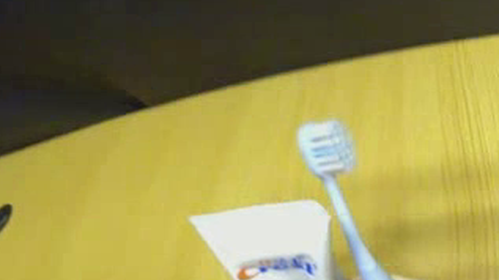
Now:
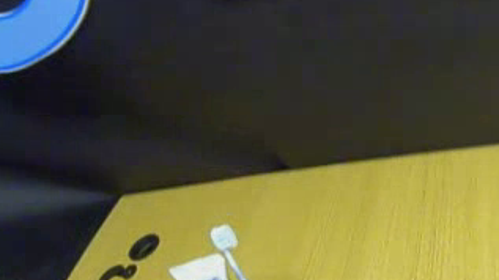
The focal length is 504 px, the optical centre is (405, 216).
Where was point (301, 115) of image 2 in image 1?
[126, 42]
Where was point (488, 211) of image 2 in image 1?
[373, 145]
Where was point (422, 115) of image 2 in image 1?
[279, 22]
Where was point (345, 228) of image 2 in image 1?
[193, 182]
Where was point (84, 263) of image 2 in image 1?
out of view
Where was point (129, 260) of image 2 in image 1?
out of view
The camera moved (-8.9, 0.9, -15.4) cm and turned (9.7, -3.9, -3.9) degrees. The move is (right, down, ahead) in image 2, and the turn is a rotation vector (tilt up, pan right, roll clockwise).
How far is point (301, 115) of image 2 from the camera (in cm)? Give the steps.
Same point in image 1: (126, 42)
Lens distortion: too large to triangulate
Depth by eye ≈ 57.0 cm
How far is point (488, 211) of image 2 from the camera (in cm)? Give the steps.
Same point in image 1: (373, 145)
Lens distortion: too large to triangulate
Depth by eye ≈ 55.4 cm
